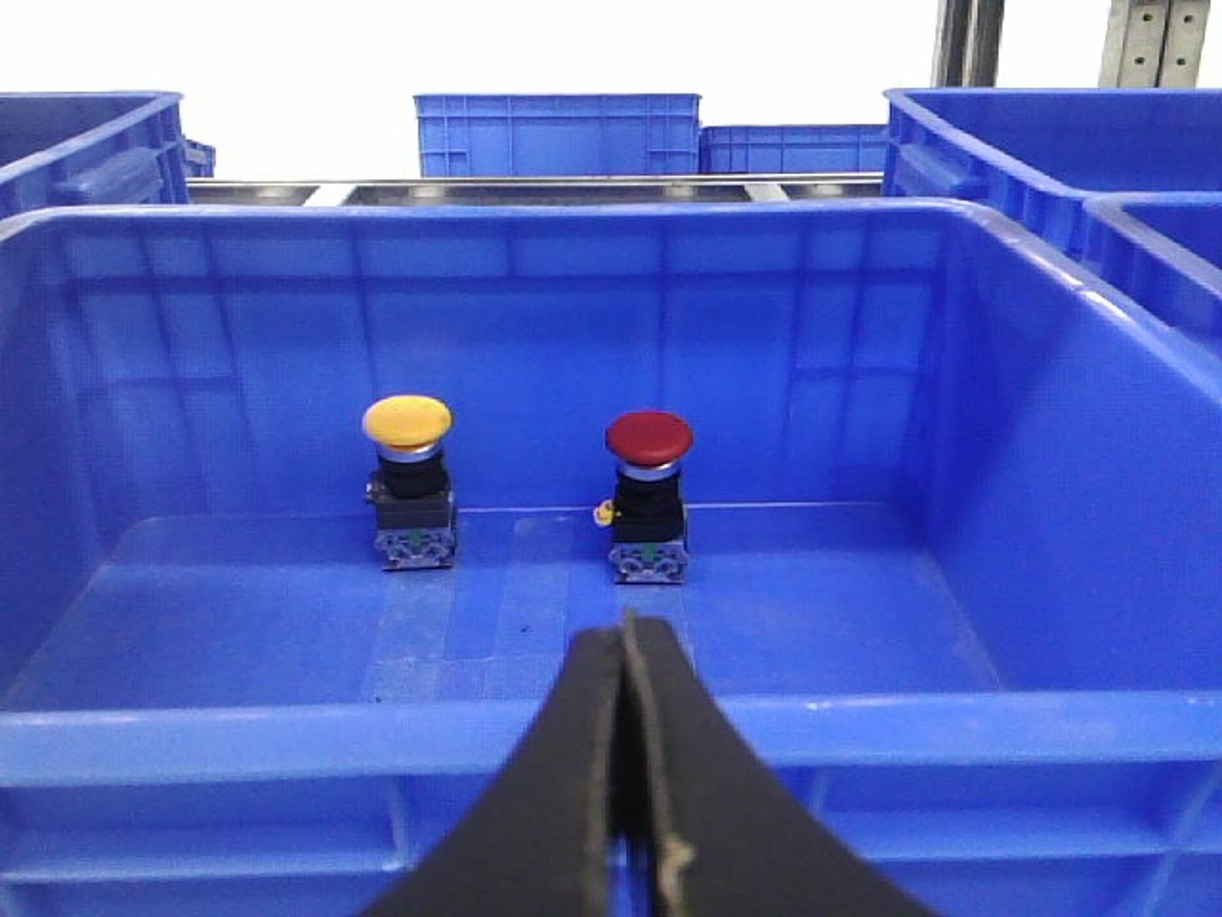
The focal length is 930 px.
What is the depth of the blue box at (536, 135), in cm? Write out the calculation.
True size ≈ 35.2 cm
Endpoints: (419, 136), (698, 134)
Size in pixels = √((698 - 419)² + (136 - 134)²) = 279 px
Distance = focal length × true size / size in pixels = 930 × 35.2 / 279 = 117.3 cm
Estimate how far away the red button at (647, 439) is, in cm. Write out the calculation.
True size ≈ 3.6 cm
Endpoints: (606, 439), (692, 439)
Size in pixels = 692 - 606 = 86 px
Distance = focal length × true size / size in pixels = 930 × 3.6 / 86 = 38.9 cm
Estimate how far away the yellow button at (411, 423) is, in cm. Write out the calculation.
True size ≈ 3.7 cm
Endpoints: (363, 423), (451, 423)
Size in pixels = 451 - 363 = 88 px
Distance = focal length × true size / size in pixels = 930 × 3.7 / 88 = 39.1 cm
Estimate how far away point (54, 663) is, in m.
0.38
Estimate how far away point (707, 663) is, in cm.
37.3
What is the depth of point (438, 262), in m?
0.41
